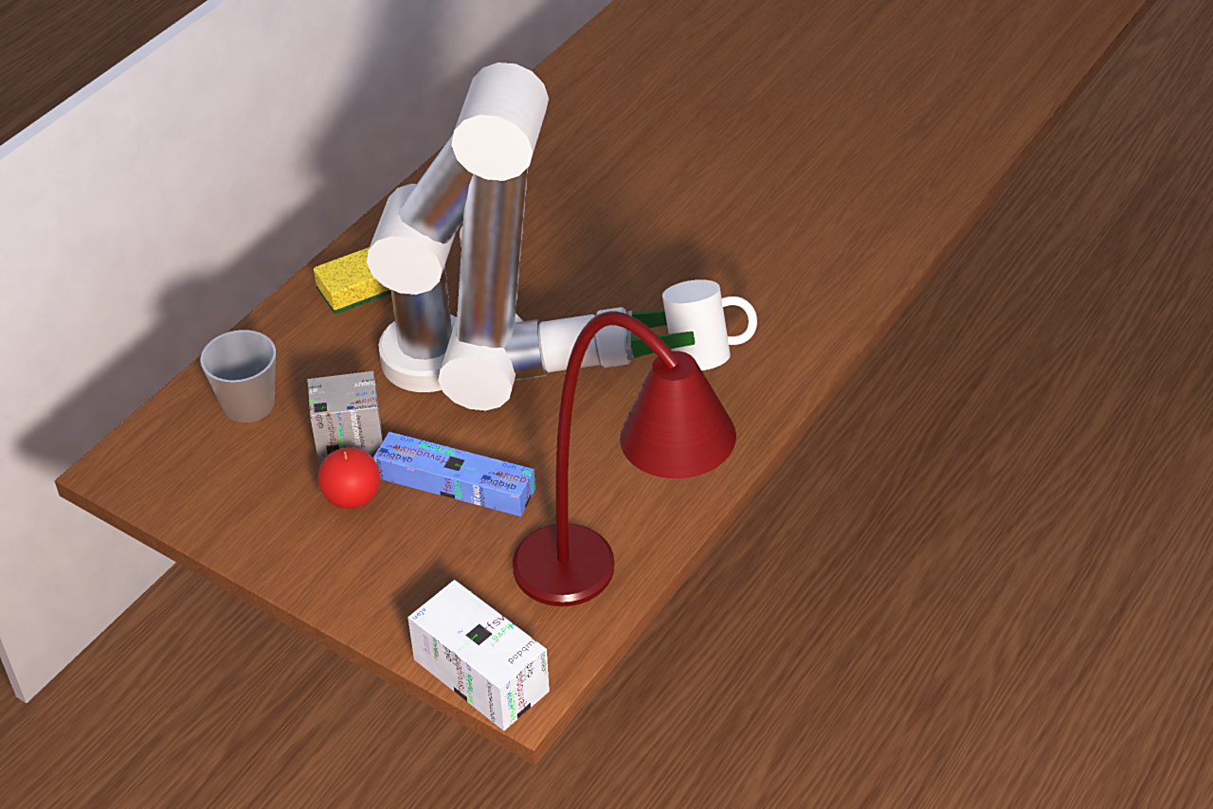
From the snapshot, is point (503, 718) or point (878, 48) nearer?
point (503, 718)

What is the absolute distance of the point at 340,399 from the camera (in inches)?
83.59

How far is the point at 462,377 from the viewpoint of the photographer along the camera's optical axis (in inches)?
84.95

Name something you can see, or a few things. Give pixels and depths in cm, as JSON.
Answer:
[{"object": "sponge", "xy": [348, 282], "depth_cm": 233.4}, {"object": "mug", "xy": [704, 320], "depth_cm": 213.3}]

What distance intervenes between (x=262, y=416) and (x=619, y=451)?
0.422 m

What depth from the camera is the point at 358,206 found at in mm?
2891

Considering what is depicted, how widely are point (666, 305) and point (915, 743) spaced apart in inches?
32.36

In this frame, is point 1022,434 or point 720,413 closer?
point 720,413

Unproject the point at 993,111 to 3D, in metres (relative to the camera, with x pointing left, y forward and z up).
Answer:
(-0.536, 2.615, 0.406)

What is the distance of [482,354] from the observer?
84.09 inches

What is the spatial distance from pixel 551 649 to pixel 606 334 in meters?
0.378

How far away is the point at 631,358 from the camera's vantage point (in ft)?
6.986

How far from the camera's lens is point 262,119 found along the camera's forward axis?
2.605 m

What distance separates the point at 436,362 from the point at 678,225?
0.411m

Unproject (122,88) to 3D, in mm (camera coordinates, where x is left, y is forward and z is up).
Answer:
(600, 2344, 392)

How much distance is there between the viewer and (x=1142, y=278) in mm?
3264

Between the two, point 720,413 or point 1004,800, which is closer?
point 720,413

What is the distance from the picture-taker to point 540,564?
2036 millimetres
